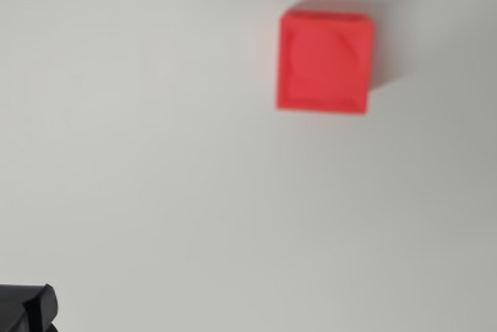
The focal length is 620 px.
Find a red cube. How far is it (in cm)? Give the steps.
Pixel: (325, 47)
Endpoints: (280, 59), (371, 65)
Apparent span = √((371 − 280)² + (65 − 59)²) = 91 px
True span ≈ 5.3 cm
Depth = focal length × true span ÷ apparent span = 620 × 5.3 ÷ 91 = 36.1 cm
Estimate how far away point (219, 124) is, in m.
0.417
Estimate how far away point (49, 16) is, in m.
0.398
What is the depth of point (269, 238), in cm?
44.1
